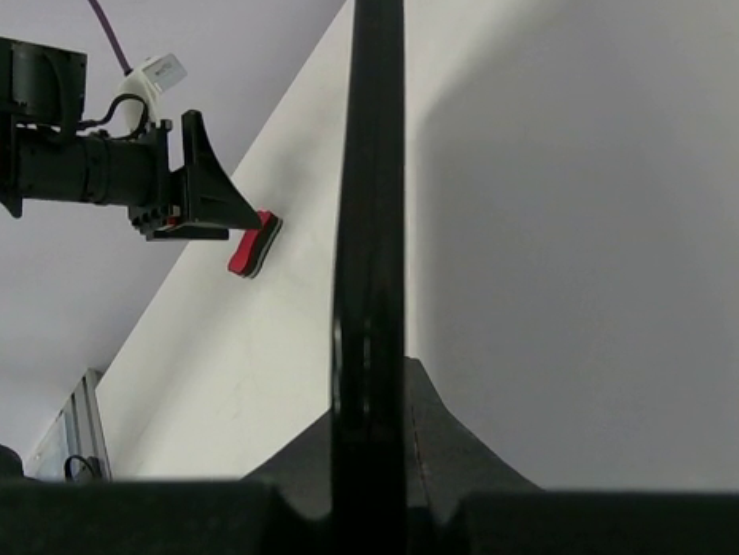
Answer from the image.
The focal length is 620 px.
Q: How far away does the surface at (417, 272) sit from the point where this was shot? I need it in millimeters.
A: 443
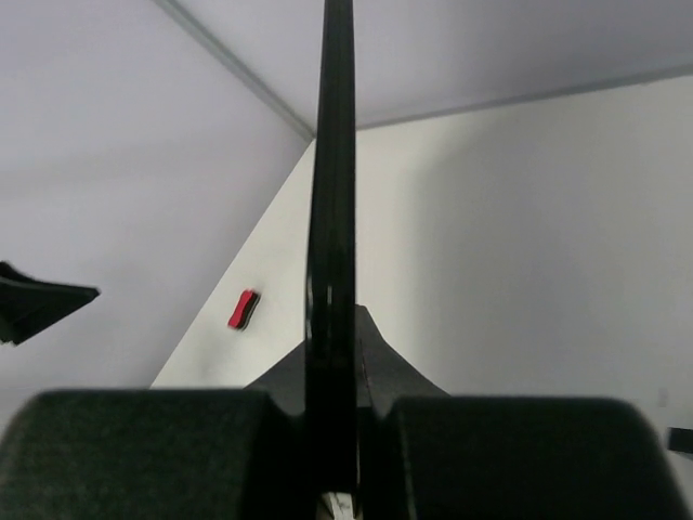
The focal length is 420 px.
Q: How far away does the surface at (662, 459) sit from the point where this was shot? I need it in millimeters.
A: 31
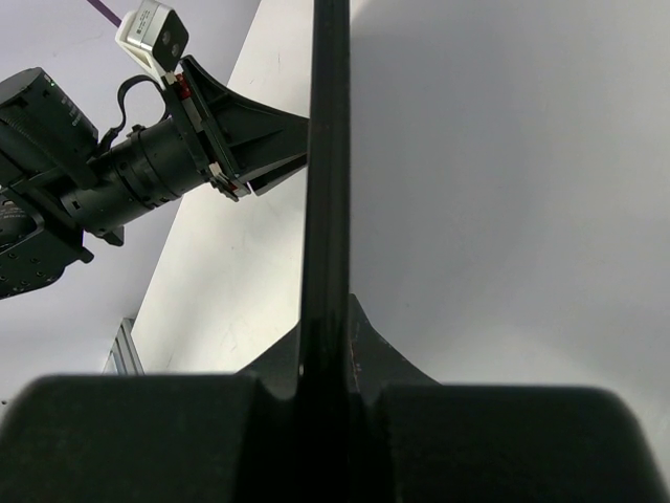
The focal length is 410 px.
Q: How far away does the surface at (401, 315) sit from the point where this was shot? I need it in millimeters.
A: 296
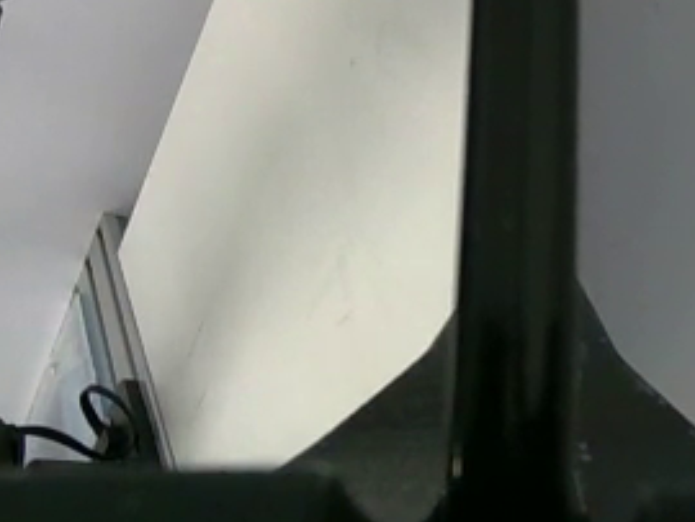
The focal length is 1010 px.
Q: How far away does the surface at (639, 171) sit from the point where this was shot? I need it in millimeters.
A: 309
